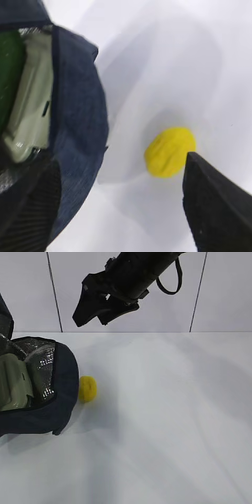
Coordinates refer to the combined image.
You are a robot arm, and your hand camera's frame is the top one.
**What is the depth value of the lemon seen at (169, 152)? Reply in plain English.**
The distance between the lens and the lemon seen at (169, 152) is 336 millimeters.

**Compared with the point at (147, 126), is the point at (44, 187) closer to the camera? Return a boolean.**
True

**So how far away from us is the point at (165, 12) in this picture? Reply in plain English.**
The point at (165, 12) is at a depth of 378 millimeters.

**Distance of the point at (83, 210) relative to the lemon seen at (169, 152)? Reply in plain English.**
A straight line from the lemon seen at (169, 152) to the point at (83, 210) would be 155 millimeters long.

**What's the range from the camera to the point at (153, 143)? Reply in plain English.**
The z-distance from the camera to the point at (153, 143) is 350 millimeters.

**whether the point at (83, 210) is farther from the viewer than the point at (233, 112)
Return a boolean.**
True

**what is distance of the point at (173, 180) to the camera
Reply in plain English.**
The camera's distance to the point at (173, 180) comes out to 331 millimeters.

